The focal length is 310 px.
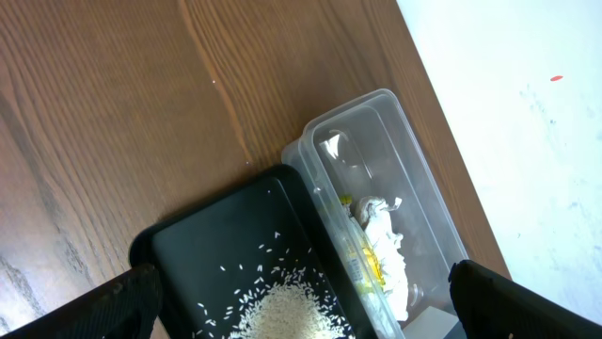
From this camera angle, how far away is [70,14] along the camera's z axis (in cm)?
30.5

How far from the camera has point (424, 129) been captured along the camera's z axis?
0.501 m

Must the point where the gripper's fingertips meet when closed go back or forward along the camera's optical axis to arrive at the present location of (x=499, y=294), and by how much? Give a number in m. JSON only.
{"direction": "back", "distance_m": 0.023}

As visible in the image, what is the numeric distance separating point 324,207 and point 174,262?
0.551 feet

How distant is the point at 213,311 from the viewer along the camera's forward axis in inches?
12.92

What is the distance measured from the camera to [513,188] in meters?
0.483

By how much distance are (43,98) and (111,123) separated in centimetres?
6.0

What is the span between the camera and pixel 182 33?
351 millimetres

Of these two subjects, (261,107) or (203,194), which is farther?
(261,107)

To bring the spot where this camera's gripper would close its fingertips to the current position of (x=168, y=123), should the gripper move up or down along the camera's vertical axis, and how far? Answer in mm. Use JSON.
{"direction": "up", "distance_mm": 85}

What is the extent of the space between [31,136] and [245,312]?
0.275 m

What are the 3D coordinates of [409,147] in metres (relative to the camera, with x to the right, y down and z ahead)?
(0.128, -0.028, 0.368)

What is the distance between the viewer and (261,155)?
1.231 ft

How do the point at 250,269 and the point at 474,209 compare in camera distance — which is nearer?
the point at 250,269

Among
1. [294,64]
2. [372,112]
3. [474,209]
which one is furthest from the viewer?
[474,209]

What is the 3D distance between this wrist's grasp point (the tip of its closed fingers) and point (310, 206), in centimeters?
26.8

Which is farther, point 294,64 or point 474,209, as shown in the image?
point 474,209

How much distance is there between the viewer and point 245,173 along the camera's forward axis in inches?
14.32

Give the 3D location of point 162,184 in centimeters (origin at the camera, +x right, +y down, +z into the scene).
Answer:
(-15.0, 1.5, 32.4)

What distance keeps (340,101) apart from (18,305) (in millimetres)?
409

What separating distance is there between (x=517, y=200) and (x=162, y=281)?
20.56 inches

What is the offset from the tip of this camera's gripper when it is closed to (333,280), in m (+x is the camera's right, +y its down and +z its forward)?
(0.039, 0.106, 0.293)

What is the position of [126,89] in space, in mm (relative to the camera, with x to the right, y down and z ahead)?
(-186, -85, 319)

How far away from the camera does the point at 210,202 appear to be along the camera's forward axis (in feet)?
1.101

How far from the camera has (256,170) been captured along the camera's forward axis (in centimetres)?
36.9

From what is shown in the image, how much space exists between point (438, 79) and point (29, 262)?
22.75 inches

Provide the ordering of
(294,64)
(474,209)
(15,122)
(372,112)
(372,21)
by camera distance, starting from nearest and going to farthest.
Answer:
(15,122) → (372,112) → (294,64) → (372,21) → (474,209)
